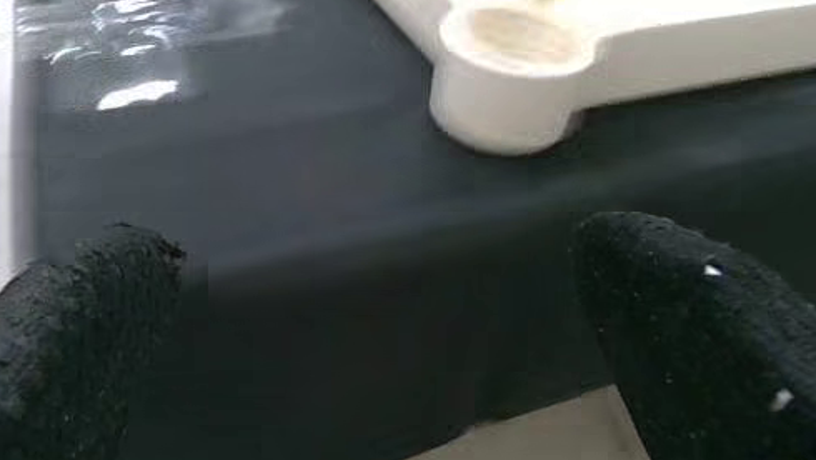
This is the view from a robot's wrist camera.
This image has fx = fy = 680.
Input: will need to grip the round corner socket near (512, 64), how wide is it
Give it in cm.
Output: Around 5.6cm
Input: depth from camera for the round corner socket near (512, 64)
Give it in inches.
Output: Around 9.8in
